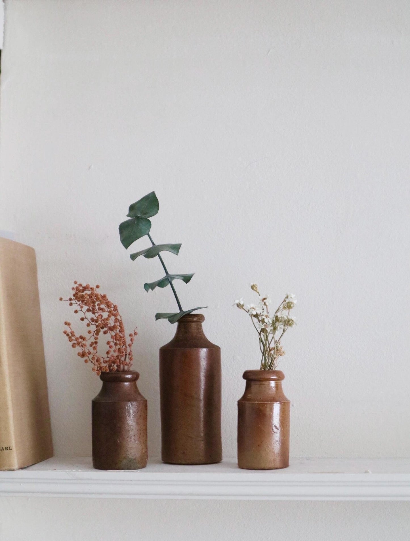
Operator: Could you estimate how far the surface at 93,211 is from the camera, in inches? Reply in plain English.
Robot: The range from the camera to the surface at 93,211 is 40.8 inches.
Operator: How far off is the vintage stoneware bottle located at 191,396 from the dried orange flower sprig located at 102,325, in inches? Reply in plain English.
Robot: distance from the dried orange flower sprig located at 102,325 to the vintage stoneware bottle located at 191,396 is roughly 5.0 inches
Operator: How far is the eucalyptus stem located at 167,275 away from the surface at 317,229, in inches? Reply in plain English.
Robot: The estimated distance from the surface at 317,229 to the eucalyptus stem located at 167,275 is 8.4 inches.
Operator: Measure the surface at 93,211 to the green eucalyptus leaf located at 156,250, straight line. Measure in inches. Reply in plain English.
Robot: In the real scene, the surface at 93,211 and the green eucalyptus leaf located at 156,250 are separated by 6.3 inches, point to point.
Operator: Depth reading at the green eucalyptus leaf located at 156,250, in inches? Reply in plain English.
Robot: The depth at the green eucalyptus leaf located at 156,250 is 36.0 inches.
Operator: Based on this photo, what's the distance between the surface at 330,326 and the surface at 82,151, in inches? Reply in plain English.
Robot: The estimated distance from the surface at 82,151 to the surface at 330,326 is 15.3 inches.
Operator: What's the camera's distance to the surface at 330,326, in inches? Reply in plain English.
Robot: From where the picture was taken, the surface at 330,326 is about 39.4 inches away.
